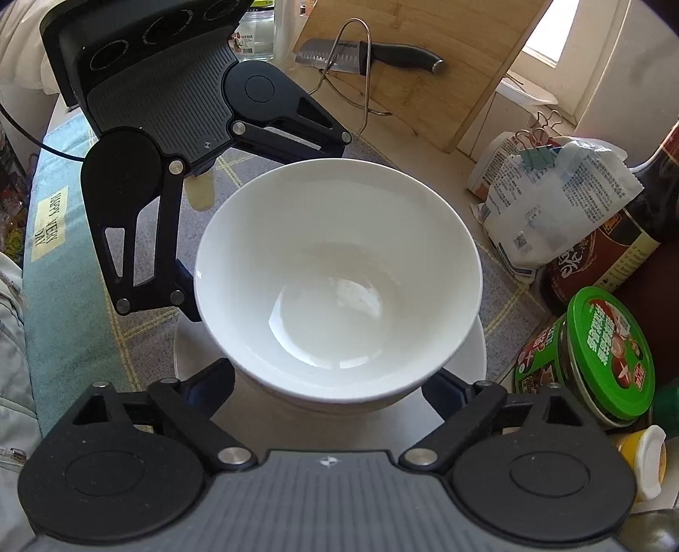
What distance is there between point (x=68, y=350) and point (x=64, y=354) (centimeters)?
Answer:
0.5 centimeters.
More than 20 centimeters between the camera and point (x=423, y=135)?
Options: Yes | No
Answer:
Yes
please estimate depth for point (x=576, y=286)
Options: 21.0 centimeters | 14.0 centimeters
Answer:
21.0 centimeters
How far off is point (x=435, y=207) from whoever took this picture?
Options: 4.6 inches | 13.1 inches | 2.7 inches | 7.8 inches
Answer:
4.6 inches
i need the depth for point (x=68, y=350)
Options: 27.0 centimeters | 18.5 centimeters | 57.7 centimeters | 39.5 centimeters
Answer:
18.5 centimeters
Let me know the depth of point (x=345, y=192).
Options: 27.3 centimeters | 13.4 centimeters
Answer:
13.4 centimeters
